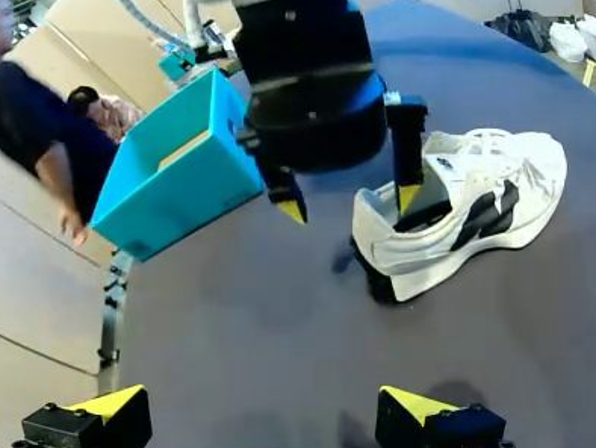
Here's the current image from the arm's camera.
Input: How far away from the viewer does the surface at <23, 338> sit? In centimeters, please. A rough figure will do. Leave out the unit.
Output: 111
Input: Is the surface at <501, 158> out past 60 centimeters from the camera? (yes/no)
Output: No
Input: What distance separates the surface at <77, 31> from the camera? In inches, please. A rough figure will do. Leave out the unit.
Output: 71
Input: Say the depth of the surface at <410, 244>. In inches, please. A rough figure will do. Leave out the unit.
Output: 11
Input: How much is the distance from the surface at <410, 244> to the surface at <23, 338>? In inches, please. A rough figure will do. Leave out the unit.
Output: 71
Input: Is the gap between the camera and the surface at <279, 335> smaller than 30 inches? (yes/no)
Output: Yes
